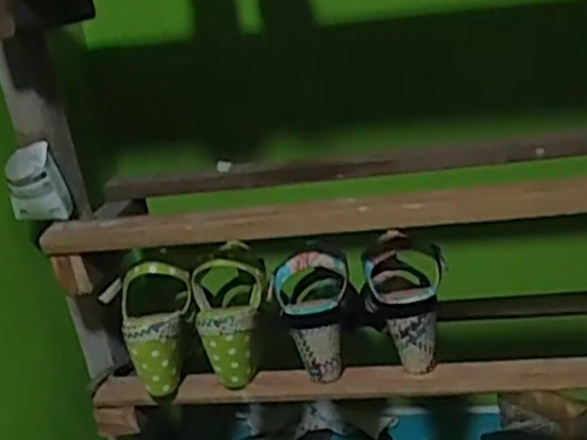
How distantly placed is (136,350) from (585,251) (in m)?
0.620

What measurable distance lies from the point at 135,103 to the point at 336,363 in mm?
557

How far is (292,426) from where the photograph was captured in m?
1.136

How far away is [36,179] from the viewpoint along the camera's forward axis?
802mm

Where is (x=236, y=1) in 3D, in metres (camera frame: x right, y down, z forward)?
(-0.077, -0.296, 1.011)

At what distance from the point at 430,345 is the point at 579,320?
26.6cm

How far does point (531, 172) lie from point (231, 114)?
0.512 meters

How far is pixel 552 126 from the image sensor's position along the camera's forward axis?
33.30 inches

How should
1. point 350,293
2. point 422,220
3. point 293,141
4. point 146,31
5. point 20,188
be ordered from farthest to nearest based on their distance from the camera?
point 293,141
point 146,31
point 350,293
point 20,188
point 422,220

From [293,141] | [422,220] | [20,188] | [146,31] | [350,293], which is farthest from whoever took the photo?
[293,141]

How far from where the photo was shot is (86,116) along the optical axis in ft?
3.690

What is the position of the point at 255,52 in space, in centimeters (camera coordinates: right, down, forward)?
(-5.3, -23.5, 104.6)

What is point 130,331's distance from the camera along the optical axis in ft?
2.623

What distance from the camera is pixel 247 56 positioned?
1.058m

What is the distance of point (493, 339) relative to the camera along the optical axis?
969 millimetres

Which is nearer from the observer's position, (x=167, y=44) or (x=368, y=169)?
(x=368, y=169)

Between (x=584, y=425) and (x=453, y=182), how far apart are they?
15.86 inches

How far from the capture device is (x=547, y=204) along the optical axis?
68.5cm

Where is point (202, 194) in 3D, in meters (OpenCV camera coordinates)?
(-0.113, -0.032, 0.931)

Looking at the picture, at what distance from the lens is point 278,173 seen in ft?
2.945

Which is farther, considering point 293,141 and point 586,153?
point 293,141

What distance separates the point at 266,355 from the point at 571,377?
36.6cm

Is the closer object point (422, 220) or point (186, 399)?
point (422, 220)
